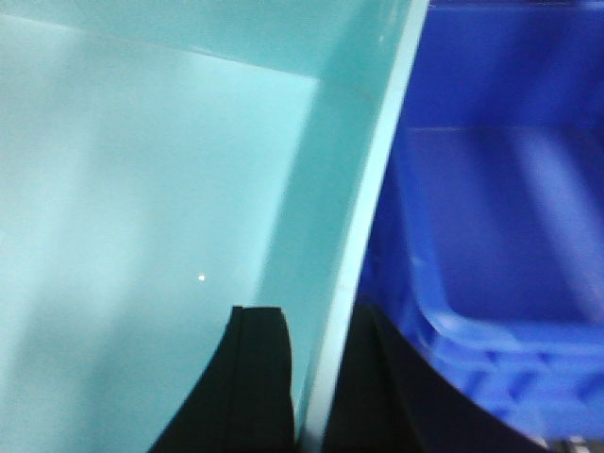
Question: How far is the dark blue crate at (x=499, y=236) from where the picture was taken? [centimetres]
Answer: approximately 50.4 cm

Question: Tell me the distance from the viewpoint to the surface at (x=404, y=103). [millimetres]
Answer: approximately 566 mm

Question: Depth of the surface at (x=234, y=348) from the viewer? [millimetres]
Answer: approximately 91 mm

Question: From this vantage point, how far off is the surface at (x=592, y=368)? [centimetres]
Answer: approximately 26.6 cm

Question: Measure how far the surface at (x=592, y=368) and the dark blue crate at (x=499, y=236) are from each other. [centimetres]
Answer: approximately 25.1 cm

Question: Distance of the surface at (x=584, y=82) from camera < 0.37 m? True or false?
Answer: false

